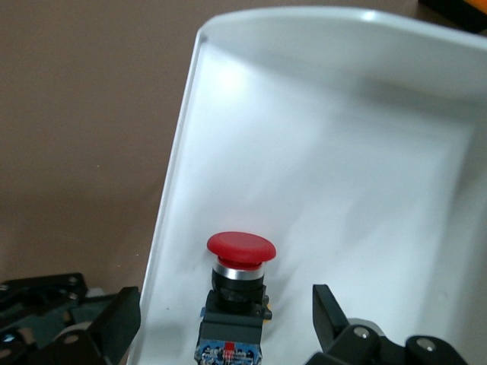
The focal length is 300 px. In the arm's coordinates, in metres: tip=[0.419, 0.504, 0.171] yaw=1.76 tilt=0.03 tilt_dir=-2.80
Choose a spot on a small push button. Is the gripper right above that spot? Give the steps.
Small push button: pixel (233, 293)
Spot straight below the gripper: (225, 290)
Error right in the image ≈ 0.005 m
Error up in the image ≈ 0.004 m
Image right, in the arm's axes = (cos(yaw), sin(yaw)) = (cos(1.76), sin(1.76)) = (-0.188, 0.982)
Image up, in the arm's axes = (-sin(yaw), cos(yaw)) = (-0.982, -0.188)
Move = error right * image right + error up * image up = 0.005 * (-0.188, 0.982) + 0.004 * (-0.982, -0.188) = (-0.005, 0.004) m
Target = tip + move = (0.419, 0.504) + (-0.005, 0.004) = (0.414, 0.508) m
Distance to move = sqrt((-0.005)^2 + 0.004^2) = 0.006 m
Lined up (within 0.02 m)? 0.006 < 0.02, so yes
